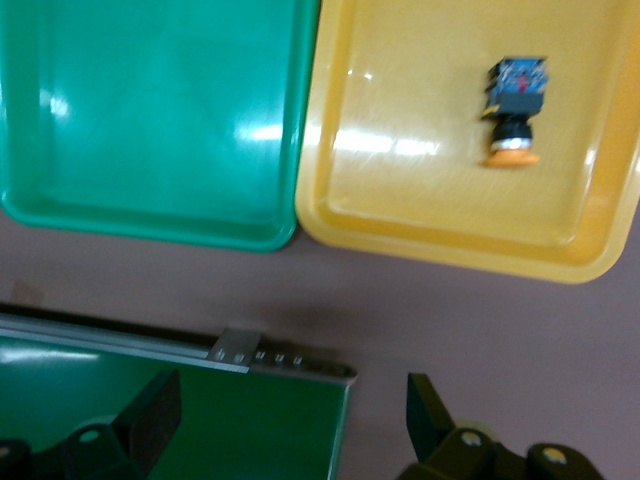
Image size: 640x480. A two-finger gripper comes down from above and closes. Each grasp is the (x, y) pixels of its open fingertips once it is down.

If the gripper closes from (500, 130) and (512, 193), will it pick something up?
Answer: No

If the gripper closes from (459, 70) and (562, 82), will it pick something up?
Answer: Yes

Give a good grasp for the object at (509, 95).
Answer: [[469, 115], [542, 115]]

